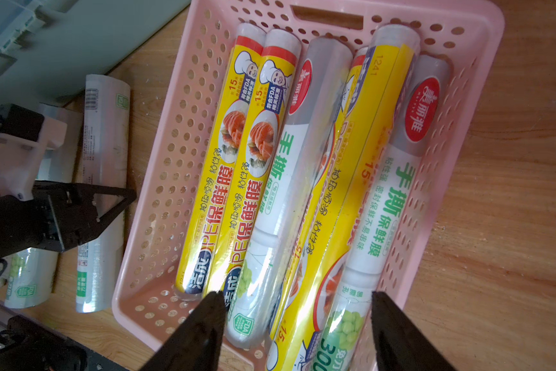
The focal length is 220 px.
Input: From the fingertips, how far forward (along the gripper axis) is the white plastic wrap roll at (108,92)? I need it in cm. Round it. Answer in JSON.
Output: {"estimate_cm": 27}
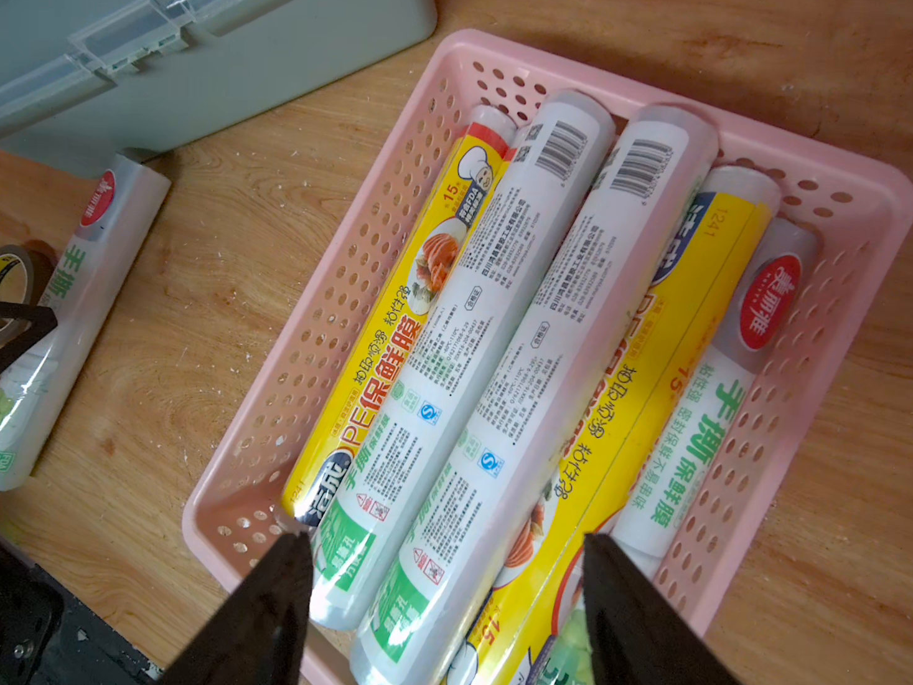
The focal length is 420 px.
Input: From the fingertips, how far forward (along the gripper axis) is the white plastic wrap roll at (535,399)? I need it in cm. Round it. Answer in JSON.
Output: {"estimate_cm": 10}
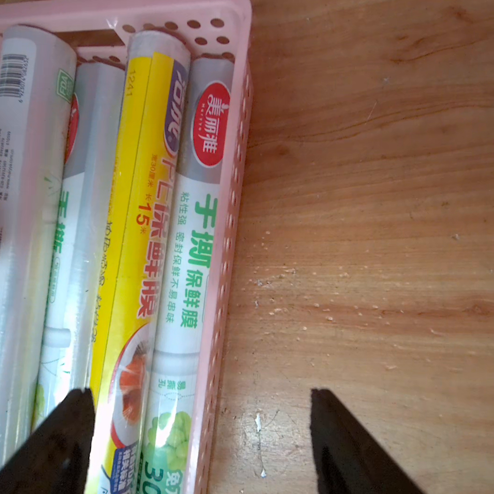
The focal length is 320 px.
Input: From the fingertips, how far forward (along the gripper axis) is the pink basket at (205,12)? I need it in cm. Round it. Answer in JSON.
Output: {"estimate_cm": 15}
